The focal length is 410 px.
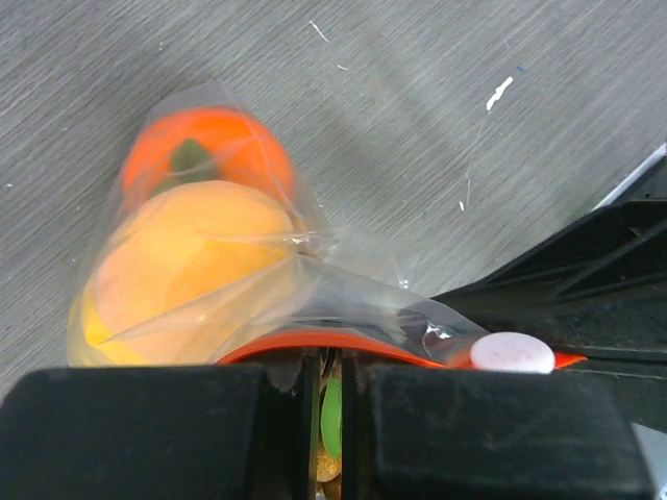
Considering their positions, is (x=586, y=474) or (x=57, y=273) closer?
(x=586, y=474)

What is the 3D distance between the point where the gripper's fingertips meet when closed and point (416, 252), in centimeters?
19.7

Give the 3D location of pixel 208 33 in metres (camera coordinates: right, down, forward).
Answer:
(-0.075, -0.131, 0.242)

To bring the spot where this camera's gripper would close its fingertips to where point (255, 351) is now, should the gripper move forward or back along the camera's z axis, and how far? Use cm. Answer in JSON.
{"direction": "back", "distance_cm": 6.0}

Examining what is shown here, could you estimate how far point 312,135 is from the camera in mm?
279

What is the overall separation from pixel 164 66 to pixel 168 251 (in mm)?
146

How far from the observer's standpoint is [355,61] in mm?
276

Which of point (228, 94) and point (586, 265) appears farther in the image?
point (228, 94)

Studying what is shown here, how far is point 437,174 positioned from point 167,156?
0.668 ft

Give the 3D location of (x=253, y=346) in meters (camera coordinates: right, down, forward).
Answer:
(-0.018, 0.021, 0.092)

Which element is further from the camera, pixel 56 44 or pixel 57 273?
pixel 57 273

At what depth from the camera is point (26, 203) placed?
23.5 cm

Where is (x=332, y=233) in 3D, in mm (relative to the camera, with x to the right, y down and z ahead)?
(0, -13, 298)

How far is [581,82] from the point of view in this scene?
342 millimetres

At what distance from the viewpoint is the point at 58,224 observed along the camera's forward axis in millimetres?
243

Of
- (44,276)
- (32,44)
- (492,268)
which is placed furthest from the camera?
(492,268)

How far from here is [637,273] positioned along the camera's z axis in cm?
10.1

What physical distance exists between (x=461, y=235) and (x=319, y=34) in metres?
0.19

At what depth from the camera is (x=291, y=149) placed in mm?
277

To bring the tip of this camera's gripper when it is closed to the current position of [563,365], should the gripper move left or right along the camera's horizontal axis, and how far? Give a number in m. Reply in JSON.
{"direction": "right", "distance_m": 0.050}

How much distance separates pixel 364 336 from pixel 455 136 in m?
0.26

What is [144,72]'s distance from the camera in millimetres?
237

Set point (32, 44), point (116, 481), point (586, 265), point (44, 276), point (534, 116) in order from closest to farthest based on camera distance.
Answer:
point (116, 481) < point (586, 265) < point (32, 44) < point (44, 276) < point (534, 116)

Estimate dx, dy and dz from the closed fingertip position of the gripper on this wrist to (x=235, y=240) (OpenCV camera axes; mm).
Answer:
(-35, -21, 7)

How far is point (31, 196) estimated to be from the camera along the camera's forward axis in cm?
23.5

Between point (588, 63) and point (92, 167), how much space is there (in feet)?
1.27
